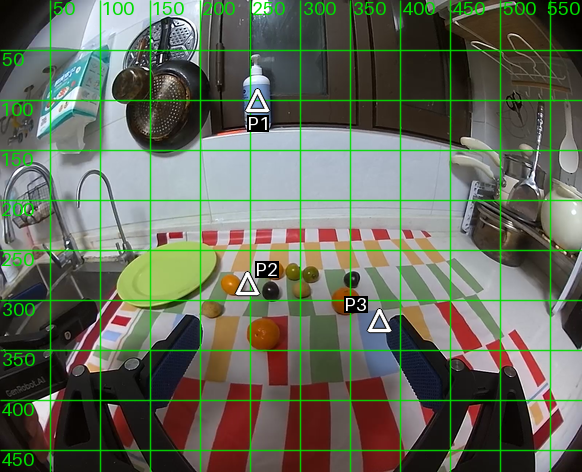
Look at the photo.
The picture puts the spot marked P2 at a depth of 38.6 cm.
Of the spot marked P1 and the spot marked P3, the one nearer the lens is the spot marked P3.
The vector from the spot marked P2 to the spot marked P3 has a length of 22.9 cm.
